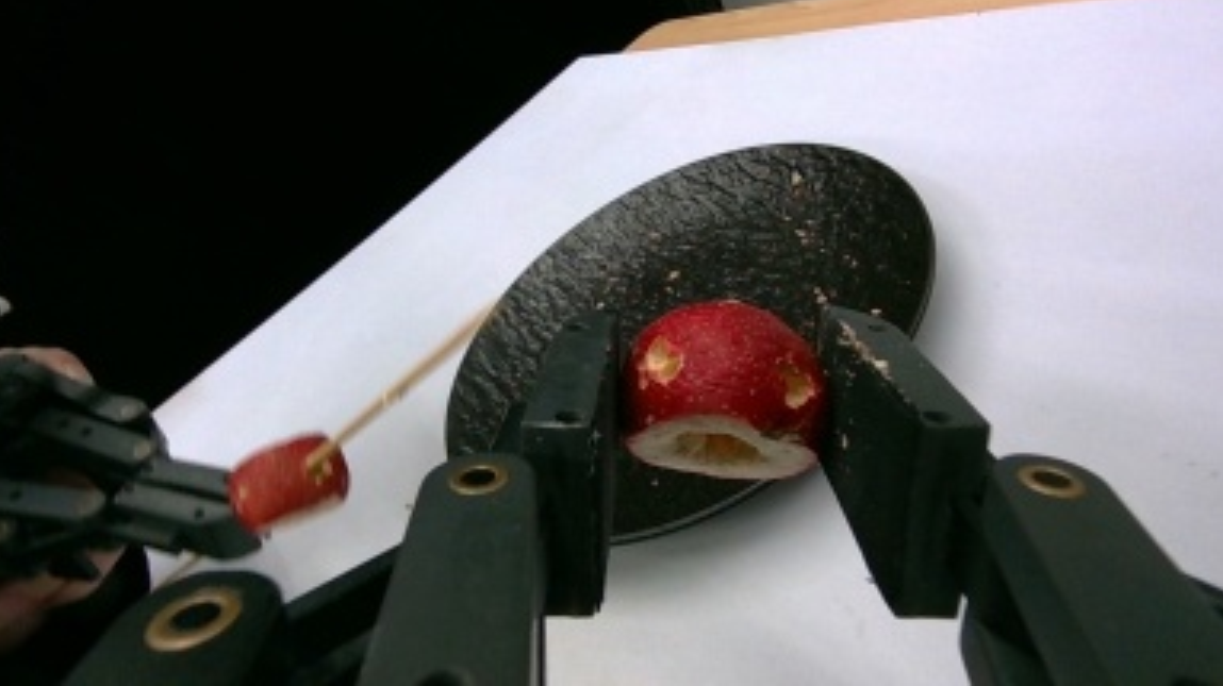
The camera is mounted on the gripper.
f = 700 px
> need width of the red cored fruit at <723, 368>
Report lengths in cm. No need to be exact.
Roughly 3 centimeters.
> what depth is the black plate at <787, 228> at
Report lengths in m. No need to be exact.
Roughly 0.29 meters.
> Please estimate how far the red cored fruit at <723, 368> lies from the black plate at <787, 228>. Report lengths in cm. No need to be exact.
Roughly 21 centimeters.
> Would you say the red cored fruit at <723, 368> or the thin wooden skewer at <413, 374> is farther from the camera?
The thin wooden skewer.
